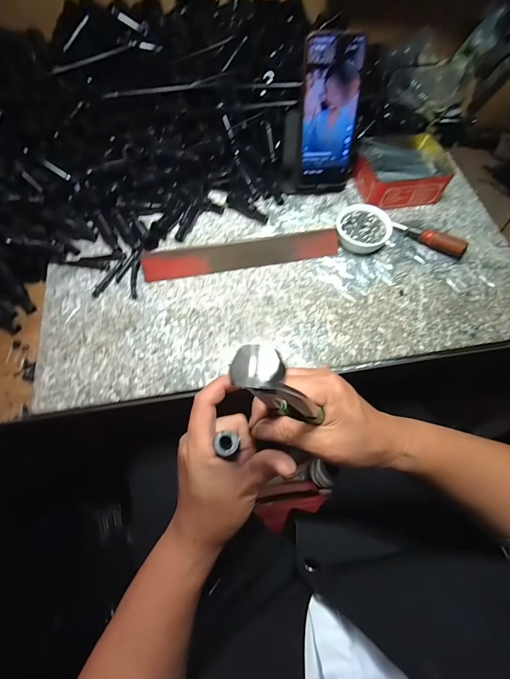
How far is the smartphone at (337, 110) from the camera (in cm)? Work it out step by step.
Edges: (337, 30), (324, 190)
Physical span parallel to the image plane: about 21.4 cm
Apparent span = sqrt((337 - 324)^2 + (190 - 30)^2) = 161 px
Focal length: about 320 px
Depth = focal length * physical span / apparent span = 320 * 21.4 / 161 = 42.5 cm
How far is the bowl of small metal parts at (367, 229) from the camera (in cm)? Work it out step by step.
Edges: (336, 229), (393, 229)
Physical span parallel to the image plane: about 8.0 cm
Apparent span = 393 - 336 = 57 px
Depth = focal length * physical span / apparent span = 320 * 8.0 / 57 = 44.9 cm
